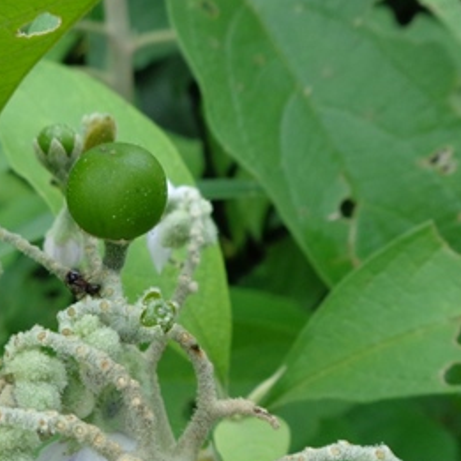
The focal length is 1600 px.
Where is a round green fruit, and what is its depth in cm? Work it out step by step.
Location: (117, 191)
Opposite edges: (68, 204), (165, 179)
Size in the image = √((165 − 68)² + (204 − 179)²) = 100 px
Actual size ≈ 1.1 cm
Distance = focal length × actual size / size in the image = 1600 × 1.1 / 100 = 17.6 cm
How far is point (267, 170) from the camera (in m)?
0.261
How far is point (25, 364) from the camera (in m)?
0.167
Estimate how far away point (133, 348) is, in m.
0.178
